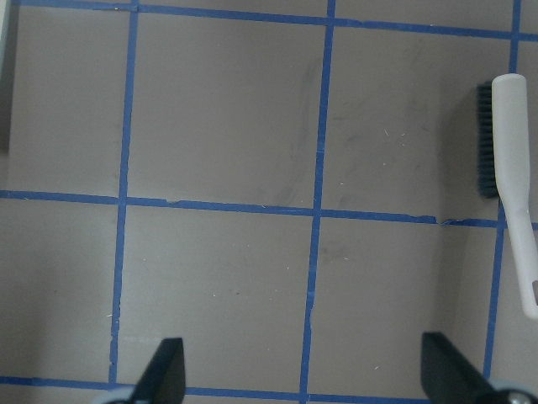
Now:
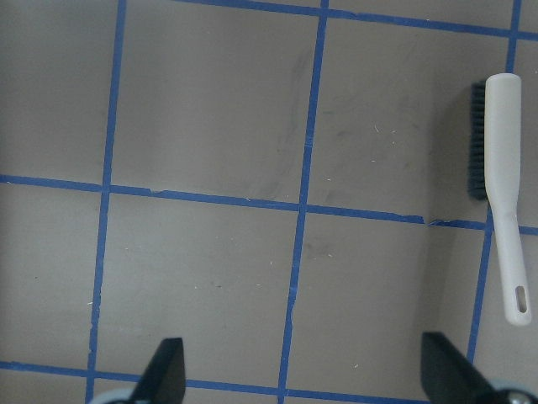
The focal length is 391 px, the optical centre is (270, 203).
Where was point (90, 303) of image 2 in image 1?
[109, 315]
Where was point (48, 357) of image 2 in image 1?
[69, 371]
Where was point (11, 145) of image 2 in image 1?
[28, 161]
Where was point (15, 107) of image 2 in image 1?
[31, 124]
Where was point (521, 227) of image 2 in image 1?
[534, 223]
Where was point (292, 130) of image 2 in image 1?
[303, 136]
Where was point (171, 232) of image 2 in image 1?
[188, 242]
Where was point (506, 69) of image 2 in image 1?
[509, 70]
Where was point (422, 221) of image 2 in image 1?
[435, 221]
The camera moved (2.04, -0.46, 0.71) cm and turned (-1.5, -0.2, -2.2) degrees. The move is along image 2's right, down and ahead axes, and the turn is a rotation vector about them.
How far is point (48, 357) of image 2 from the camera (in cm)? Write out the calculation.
Same point in image 1: (69, 371)
Lens distortion: small
Corrected for the turn = (69, 371) rotated by (1.5, 0.2, 2.2) degrees = (67, 351)
Disparity in x = 67 - 48 = 19 px
Pixels from centre = 67 - 270 = -203 px
Depth = (focal length * move right - pixels from centre * move ahead) / disparity = (391 * 2.04 - (-203) * 0.71) / 19 = (797.64 - (-144.13)) / 19 = 941.77 / 19 = 49.6 cm
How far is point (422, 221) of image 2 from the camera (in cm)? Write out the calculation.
Same point in image 1: (435, 221)
Lens distortion: small
Corrected for the turn = (435, 221) rotated by (1.5, 0.2, 2.2) degrees = (436, 217)
Disparity in x = 436 - 422 = 14 px
Pixels from centre = 436 - 270 = 166 px
Depth = (focal length * move right - pixels from centre * move ahead) / disparity = (391 * 2.04 - 166 * 0.71) / 14 = (797.64 - 117.86) / 14 = 679.78 / 14 = 48.6 cm
